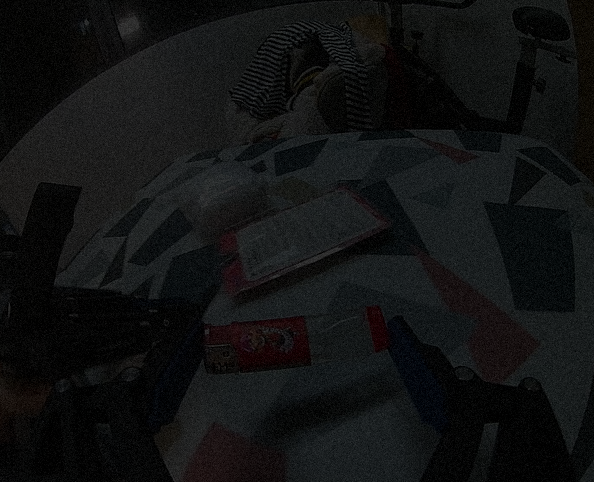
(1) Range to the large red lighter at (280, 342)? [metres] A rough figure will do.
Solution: Its depth is about 0.10 meters.
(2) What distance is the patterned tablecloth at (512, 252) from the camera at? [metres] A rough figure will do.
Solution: Somewhere near 0.17 meters.
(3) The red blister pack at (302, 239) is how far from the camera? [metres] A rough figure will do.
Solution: The camera is 0.24 meters from the red blister pack at (302, 239).
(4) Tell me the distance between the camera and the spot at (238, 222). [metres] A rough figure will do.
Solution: 0.29 meters.
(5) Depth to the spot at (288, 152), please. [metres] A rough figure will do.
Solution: The camera is 0.48 meters from the spot at (288, 152).
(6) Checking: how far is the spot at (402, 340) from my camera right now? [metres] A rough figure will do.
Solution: It's 0.09 meters away.
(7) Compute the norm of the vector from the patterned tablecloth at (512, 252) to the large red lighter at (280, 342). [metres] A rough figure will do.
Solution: It's about 0.21 meters.
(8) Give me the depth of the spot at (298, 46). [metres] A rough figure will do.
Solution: That's 0.67 meters.
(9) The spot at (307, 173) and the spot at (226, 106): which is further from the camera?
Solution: The spot at (226, 106) is more distant.
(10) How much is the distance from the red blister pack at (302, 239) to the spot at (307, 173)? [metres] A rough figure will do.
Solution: They're about 0.17 meters apart.
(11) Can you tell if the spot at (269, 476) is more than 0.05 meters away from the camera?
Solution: Yep.
